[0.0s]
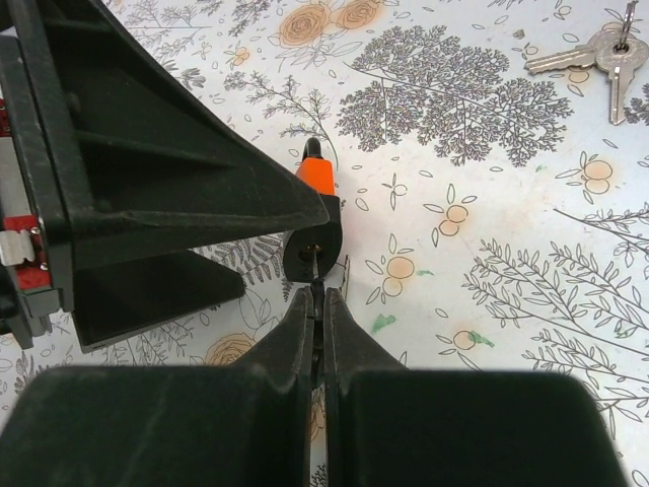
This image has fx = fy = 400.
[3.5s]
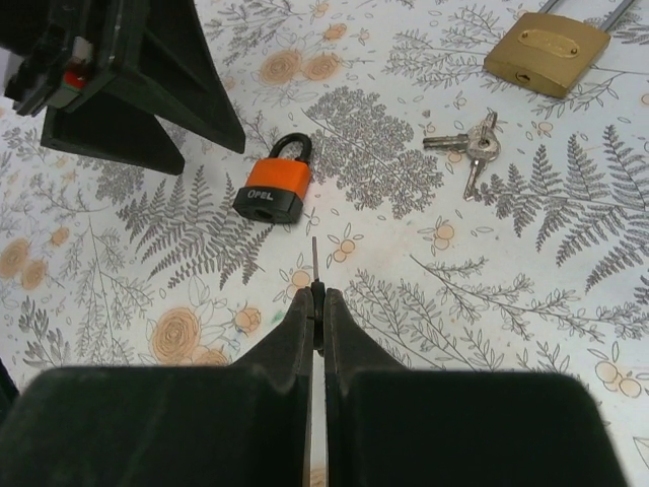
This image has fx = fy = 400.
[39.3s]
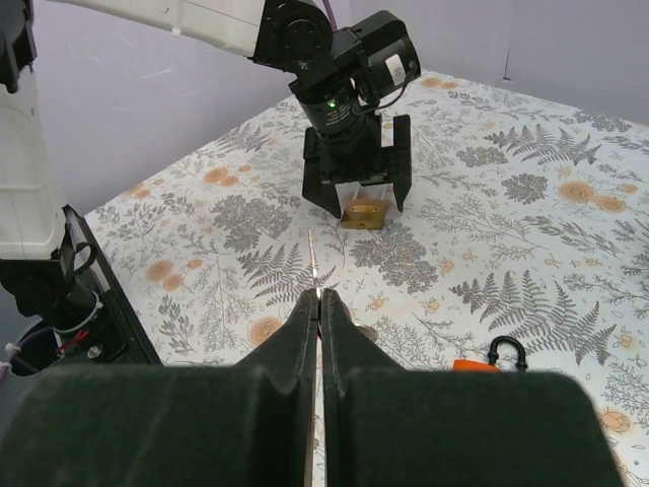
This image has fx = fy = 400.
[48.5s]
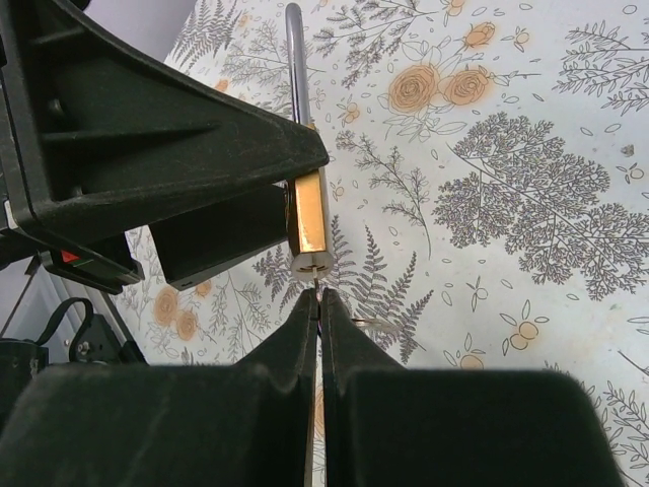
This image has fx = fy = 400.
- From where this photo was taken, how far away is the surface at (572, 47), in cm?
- Relative to the camera, the surface at (572, 47) sits at a depth of 23.8 cm.
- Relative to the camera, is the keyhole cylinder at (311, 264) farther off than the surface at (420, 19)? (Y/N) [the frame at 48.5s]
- N
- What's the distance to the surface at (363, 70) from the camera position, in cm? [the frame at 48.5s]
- The surface at (363, 70) is at a depth of 32.5 cm.
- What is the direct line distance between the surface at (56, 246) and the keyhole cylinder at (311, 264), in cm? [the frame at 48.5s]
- A string stretched from the surface at (56, 246) to the keyhole cylinder at (311, 264) would measure 7.6 cm.
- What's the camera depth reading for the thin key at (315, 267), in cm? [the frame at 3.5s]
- Seen from the camera, the thin key at (315, 267) lies at a depth of 25.8 cm.
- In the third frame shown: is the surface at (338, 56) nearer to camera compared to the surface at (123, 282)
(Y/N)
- Y
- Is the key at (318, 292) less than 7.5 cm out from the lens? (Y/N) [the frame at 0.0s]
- N
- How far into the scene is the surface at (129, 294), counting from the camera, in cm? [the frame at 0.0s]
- The surface at (129, 294) has a depth from the camera of 18.6 cm.
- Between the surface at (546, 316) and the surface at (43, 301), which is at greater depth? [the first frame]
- Given the surface at (546, 316) and the surface at (43, 301), the farther one from the lens is the surface at (546, 316).
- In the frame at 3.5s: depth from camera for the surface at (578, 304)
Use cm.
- Along the camera's viewing axis, the surface at (578, 304) is 20.0 cm out.
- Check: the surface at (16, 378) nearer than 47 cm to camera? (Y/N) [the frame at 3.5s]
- Y
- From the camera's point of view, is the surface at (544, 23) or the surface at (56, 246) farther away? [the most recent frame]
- Of the pair the surface at (56, 246) and the surface at (544, 23), the one farther out is the surface at (544, 23).
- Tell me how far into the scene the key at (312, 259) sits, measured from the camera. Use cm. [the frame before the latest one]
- The depth of the key at (312, 259) is 51.4 cm.
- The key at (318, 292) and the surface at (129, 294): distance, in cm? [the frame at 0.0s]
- The direct distance between the key at (318, 292) and the surface at (129, 294) works out to 10.0 cm.
